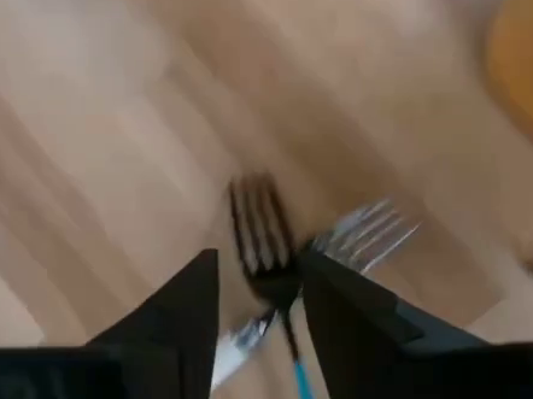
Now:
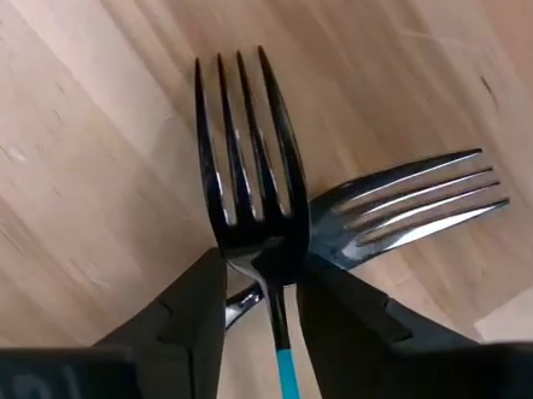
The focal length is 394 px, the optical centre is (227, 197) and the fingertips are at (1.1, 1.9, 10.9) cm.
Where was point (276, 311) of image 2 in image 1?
[289, 327]
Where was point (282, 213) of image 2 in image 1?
[282, 267]
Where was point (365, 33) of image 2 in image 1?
[334, 152]
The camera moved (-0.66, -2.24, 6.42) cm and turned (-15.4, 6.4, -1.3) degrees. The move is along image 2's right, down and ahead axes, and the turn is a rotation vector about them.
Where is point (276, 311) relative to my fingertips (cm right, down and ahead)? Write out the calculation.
In image 1: (289, 327)
Lens distortion: small
Without the rotation = (289, 327) rotated by (15.4, -6.4, 1.3) degrees = (241, 217)
Disparity in y = 217 − 311 = -94 px
Pixels from centre = 217 − 197 = 20 px
Depth = (focal length × move down − pixels from centre × move ahead) ÷ disparity = (394 × (-2.24) − 20 × 6.42) ÷ (-94) = (-882.56 − 128.4) ÷ (-94) = -1010.96 ÷ (-94) = 10.8 cm
Right of the camera = (x − centre x) × depth ÷ focal length = (276 − 227) × 10.8 ÷ 394 = 1.3 cm
Down from the camera = (y − centre y) × depth ÷ focal length = (311 − 197) × 10.8 ÷ 394 = 3.1 cm
Offset = (right, down, depth) − fingertips = (1.3, 3.1, 10.8) − (1.1, 1.9, 10.9) = (0.2, 1.2, -0.1) cm
If I closed now, would that point be between the fingertips? maybe
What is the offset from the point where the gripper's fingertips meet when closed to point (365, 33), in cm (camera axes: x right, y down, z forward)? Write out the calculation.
In image 1: (334, 152)
Lens distortion: small
Without the rotation = (334, 152) rotated by (15.4, -6.4, 1.3) degrees = (296, 43)
Disparity in x = 296 − 365 = -69 px
Pixels from centre = 296 − 227 = 69 px
Depth = (focal length × move right − pixels from centre × move ahead) ÷ disparity = (394 × (-0.66) − 69 × 6.42) ÷ (-69) = (-260.04 − 442.98) ÷ (-69) = -703.02 ÷ (-69) = 10.2 cm
Right of the camera = (x − centre x) × depth ÷ focal length = (365 − 227) × 10.2 ÷ 394 = 3.6 cm
Down from the camera = (y − centre y) × depth ÷ focal length = (33 − 197) × 10.2 ÷ 394 = -4.2 cm
Offset = (right, down, depth) − fingertips = (3.6, -4.2, 10.2) − (1.1, 1.9, 10.9) = (2.5, -6.1, -0.7) cm
If I closed now, would that point be between the fingertips? no
